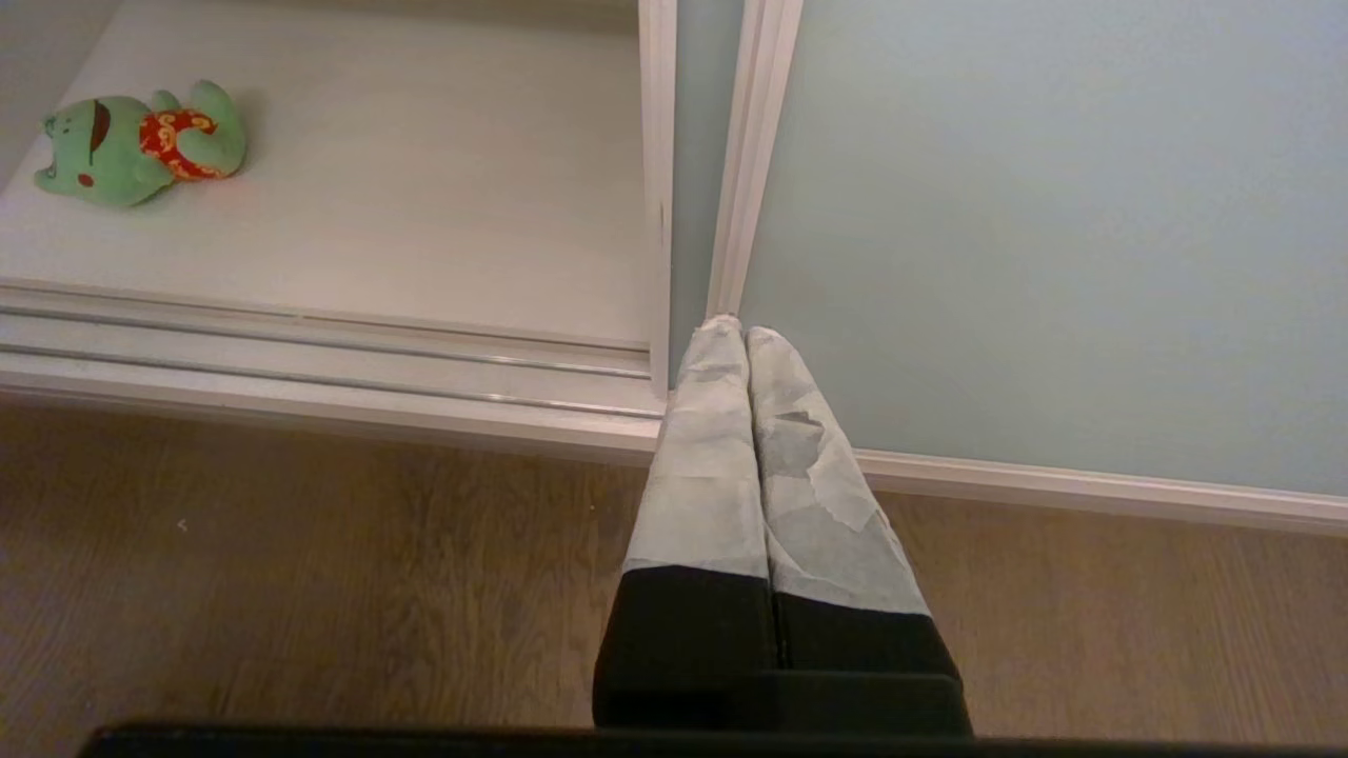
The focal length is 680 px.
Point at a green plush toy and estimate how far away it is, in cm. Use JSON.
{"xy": [129, 145], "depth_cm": 68.6}
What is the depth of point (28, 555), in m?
0.669
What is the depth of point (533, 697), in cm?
64.0
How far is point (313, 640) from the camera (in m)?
0.649
